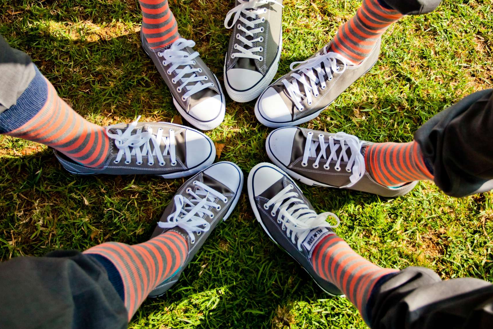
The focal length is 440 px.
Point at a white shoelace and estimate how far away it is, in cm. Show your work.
Position in the image: (297, 215)
Endpoints: (270, 199), (334, 227)
Size in pixels = sqrt((334 - 270)^2 + (227 - 199)^2) = 70 px
Actual size: about 12.9 cm
Distance = focal length * actual size / size in pixels = 440 * 12.9 / 70 = 81.1 cm
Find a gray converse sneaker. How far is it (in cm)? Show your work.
Position in the image: (151, 151)
Endpoints: (58, 158), (213, 146)
Size in pixels = sqrt((213 - 58)^2 + (158 - 146)^2) = 155 px
Actual size: about 29.8 cm
Distance = focal length * actual size / size in pixels = 440 * 29.8 / 155 = 84.6 cm
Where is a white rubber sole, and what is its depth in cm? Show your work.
Position in the image: (329, 186)
Endpoints: (268, 156), (409, 191)
Size in pixels = sqrt((409 - 268)^2 + (191 - 156)^2) = 145 px
Actual size: about 29.2 cm
Distance = focal length * actual size / size in pixels = 440 * 29.2 / 145 = 88.6 cm
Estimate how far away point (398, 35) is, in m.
0.976
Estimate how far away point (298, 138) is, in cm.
86.9
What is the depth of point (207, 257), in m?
0.835
